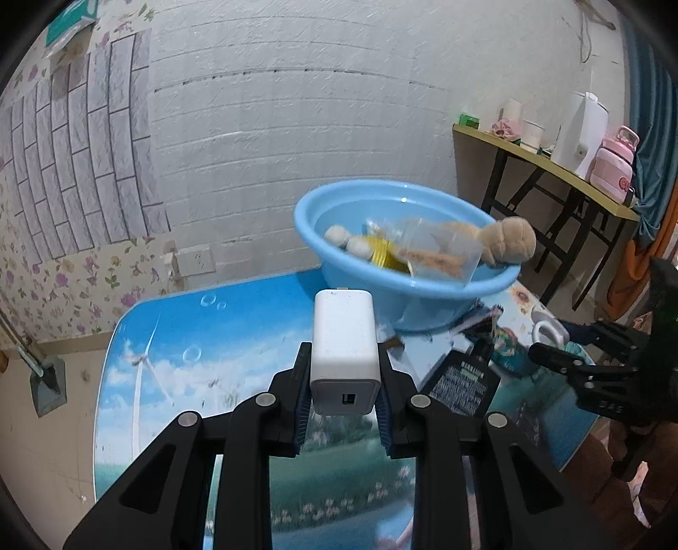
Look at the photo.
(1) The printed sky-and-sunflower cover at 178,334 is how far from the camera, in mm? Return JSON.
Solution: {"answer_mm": 239}
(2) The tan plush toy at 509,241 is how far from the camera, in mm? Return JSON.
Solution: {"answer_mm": 195}
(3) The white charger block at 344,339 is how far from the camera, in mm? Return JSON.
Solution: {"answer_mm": 97}
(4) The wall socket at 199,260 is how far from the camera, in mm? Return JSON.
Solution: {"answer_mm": 706}
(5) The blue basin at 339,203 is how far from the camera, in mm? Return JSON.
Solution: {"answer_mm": 338}
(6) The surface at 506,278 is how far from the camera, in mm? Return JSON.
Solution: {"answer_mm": 191}
